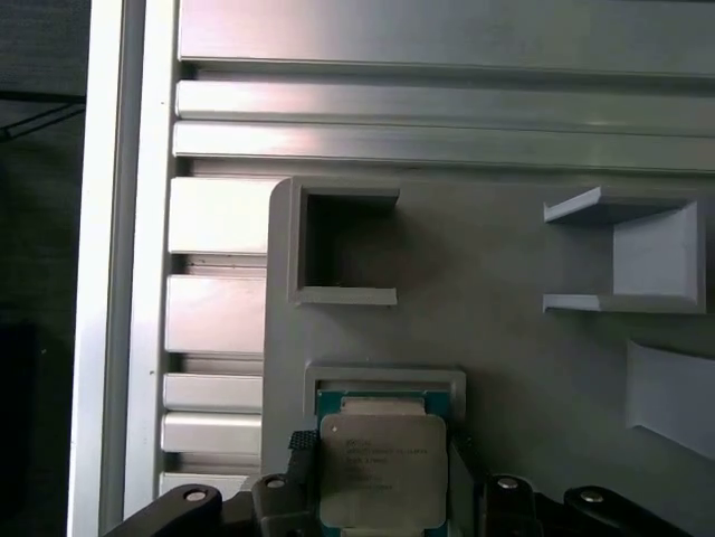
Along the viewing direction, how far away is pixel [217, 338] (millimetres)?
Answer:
179 mm
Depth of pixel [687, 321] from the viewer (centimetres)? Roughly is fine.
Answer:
17 cm
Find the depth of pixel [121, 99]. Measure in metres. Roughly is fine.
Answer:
0.18 m
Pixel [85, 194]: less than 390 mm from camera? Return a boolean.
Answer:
true
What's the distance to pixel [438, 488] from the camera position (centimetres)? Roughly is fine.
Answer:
15 cm
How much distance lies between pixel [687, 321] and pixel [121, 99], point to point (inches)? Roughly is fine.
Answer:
10 in
